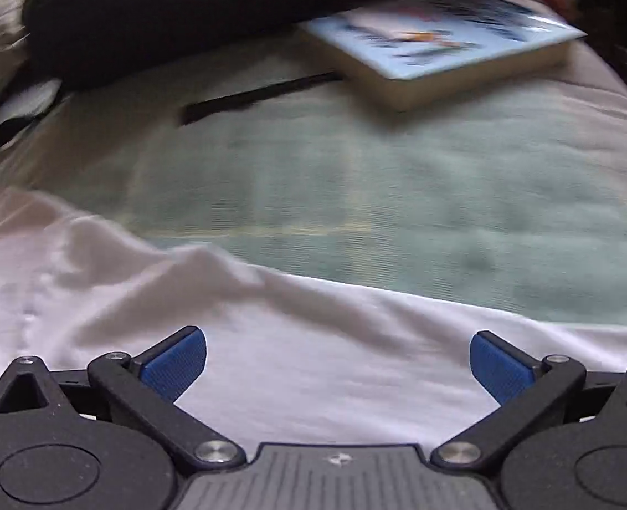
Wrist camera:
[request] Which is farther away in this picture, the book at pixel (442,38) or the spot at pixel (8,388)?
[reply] The book at pixel (442,38).
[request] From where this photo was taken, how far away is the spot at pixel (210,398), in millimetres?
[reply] 170 millimetres.
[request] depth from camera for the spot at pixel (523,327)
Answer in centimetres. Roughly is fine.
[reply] 17 centimetres.
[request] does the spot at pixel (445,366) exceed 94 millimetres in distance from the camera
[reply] Yep.
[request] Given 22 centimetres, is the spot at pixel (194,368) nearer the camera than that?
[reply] Yep.
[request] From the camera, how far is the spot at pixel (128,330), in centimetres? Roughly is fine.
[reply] 18 centimetres.
